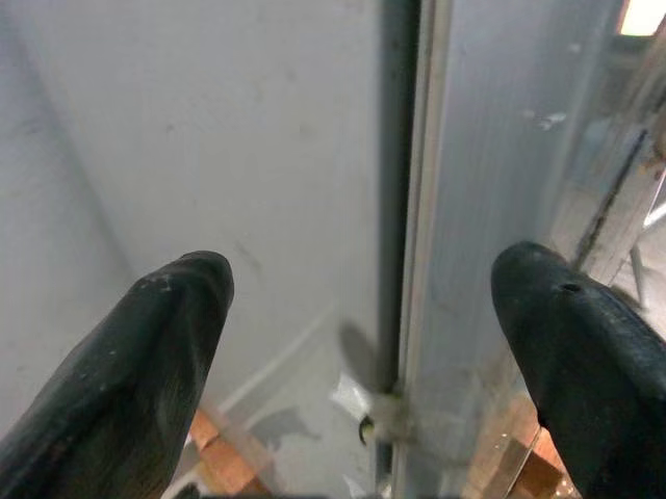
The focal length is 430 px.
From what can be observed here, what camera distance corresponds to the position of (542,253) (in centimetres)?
9.2

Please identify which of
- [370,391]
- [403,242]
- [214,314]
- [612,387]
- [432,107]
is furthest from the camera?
[370,391]

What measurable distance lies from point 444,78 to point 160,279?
88 millimetres

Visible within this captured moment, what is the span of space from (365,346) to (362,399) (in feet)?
0.135

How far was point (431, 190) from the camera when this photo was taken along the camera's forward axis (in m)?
0.130

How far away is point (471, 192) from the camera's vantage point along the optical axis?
13.8 centimetres

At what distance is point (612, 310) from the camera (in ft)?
0.224

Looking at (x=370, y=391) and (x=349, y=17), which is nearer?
(x=349, y=17)

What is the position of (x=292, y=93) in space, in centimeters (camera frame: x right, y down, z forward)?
(-1.7, -6.1, 16.0)

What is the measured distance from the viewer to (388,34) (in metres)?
0.115

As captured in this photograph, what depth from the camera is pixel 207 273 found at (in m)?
0.086

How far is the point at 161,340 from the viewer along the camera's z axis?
0.066m

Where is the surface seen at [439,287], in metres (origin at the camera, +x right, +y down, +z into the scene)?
(0.039, 0.014, 0.159)

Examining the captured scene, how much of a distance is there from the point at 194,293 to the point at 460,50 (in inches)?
3.53

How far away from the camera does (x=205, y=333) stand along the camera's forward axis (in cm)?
8.3

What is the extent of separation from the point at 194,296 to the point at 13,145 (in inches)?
19.74

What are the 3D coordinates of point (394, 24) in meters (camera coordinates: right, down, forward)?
(0.016, -0.062, 0.113)

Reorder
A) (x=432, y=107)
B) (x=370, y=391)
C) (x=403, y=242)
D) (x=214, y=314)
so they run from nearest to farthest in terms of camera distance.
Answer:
(x=214, y=314) → (x=432, y=107) → (x=403, y=242) → (x=370, y=391)

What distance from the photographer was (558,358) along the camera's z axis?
0.074 m

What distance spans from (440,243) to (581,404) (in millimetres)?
82

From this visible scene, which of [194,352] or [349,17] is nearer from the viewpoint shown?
[194,352]

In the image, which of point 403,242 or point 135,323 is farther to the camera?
point 403,242

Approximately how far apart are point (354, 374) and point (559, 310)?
0.517 ft
